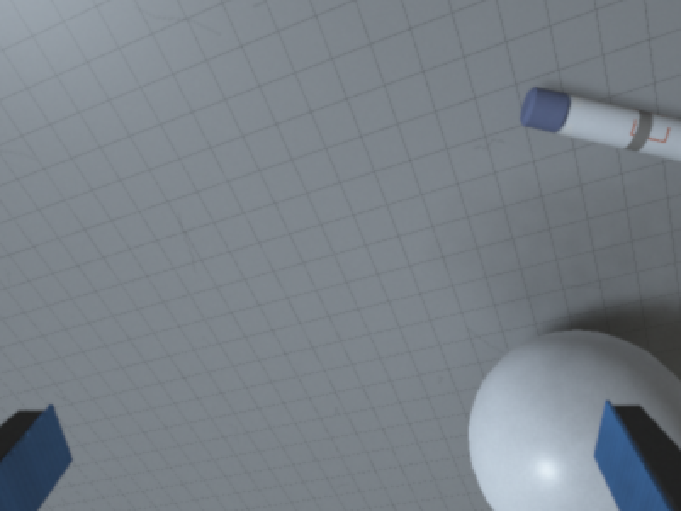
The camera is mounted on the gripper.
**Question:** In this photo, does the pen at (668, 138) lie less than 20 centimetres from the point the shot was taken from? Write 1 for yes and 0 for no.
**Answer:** 1

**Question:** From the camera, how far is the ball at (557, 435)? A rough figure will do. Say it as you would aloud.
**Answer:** thirteen centimetres

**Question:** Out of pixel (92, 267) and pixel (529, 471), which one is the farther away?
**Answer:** pixel (92, 267)

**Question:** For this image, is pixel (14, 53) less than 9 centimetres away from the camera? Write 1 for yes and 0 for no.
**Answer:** 0

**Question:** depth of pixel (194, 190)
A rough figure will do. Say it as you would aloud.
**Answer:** eighteen centimetres

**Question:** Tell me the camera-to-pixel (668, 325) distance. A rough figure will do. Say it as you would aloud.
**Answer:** seventeen centimetres

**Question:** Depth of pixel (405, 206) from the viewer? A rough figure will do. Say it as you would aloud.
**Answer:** seventeen centimetres

